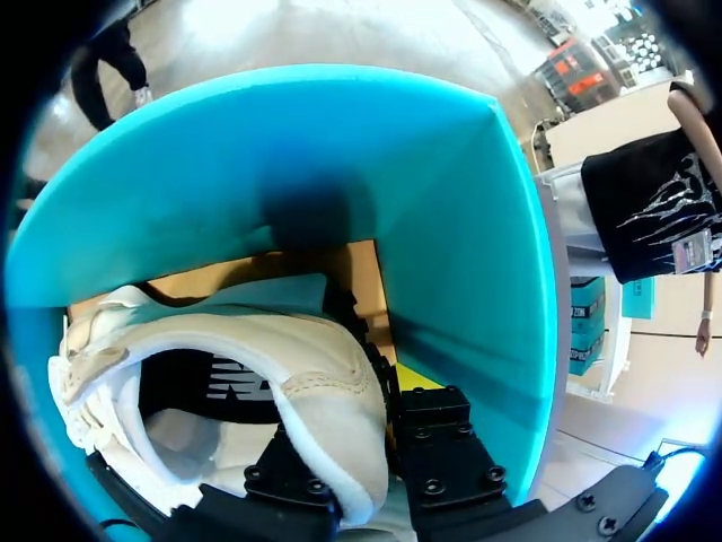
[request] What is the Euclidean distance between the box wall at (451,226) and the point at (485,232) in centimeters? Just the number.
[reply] 1.9
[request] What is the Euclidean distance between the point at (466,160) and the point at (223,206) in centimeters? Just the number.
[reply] 9.2
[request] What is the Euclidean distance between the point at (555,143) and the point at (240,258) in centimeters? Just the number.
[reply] 232.9
